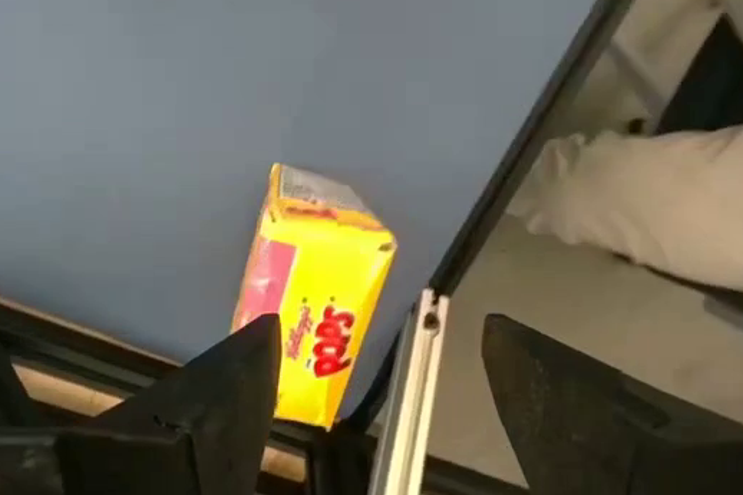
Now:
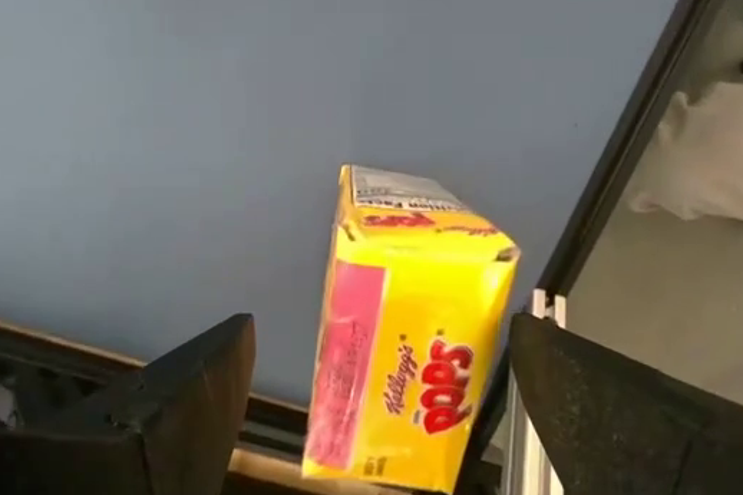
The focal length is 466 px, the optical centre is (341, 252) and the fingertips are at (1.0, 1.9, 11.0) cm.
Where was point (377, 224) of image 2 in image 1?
[295, 213]
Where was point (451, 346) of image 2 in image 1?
[339, 310]
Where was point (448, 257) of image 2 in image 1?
[344, 244]
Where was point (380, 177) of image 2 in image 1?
[304, 177]
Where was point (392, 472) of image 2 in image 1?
[285, 407]
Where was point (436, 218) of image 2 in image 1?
[340, 215]
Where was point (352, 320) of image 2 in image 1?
[267, 282]
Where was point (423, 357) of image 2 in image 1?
[318, 317]
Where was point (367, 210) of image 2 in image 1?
[288, 202]
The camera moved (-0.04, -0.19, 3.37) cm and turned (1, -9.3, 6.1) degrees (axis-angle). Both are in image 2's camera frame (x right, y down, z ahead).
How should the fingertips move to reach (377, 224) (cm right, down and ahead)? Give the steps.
In image 1: (295, 213)
Lens distortion: small
With the camera's turn undone = (295, 213) rotated by (-1, 9.3, -6.1) degrees = (367, 222)
Shift in x = 367 - 377 = -10 px
Pixels from centre = 367 - 341 = 26 px
Depth = (focal length · move right - pixels from centre · move ahead) / shift = (466 · (-0.04) - 26 · 3.37) / (-10) = (-18.64 - 87.62) / (-10) = -106.26 / (-10) = 10.6 cm
Right of the camera = (x - centre x) · depth / focal length = (377 - 341) · 10.6 / 466 = 0.8 cm
Down from the camera = (y - centre y) · depth / focal length = (224 - 252) · 10.6 / 466 = -0.6 cm
From the fingertips = (right, down, depth) - fingertips = (0.8, -0.6, 10.6) - (1.0, 1.9, 11.0) = (-0.2, -2.5, -0.4) cm
Would closing now pinch that exact spot? no
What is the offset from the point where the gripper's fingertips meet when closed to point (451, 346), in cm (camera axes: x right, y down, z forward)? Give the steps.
In image 1: (339, 310)
Lens distortion: small
With the camera's turn undone = (339, 310) rotated by (-1, 9.3, -6.1) degrees = (422, 315)
Shift in y = 315 - 346 = -31 px
Pixels from centre = 315 - 252 = 63 px
Depth = (focal length · move down - pixels from centre · move ahead) / shift = (466 · (-0.19) - 63 · 3.37) / (-31) = (-88.54 - 212.31) / (-31) = -300.85 / (-31) = 9.7 cm
Right of the camera = (x - centre x) · depth / focal length = (451 - 341) · 9.7 / 466 = 2.3 cm
Down from the camera = (y - centre y) · depth / focal length = (346 - 252) · 9.7 / 466 = 2.0 cm
From the fingertips = (right, down, depth) - fingertips = (2.3, 2.0, 9.7) - (1.0, 1.9, 11.0) = (1.3, 0.1, -1.3) cm
Would closing now pinch that exact spot? yes
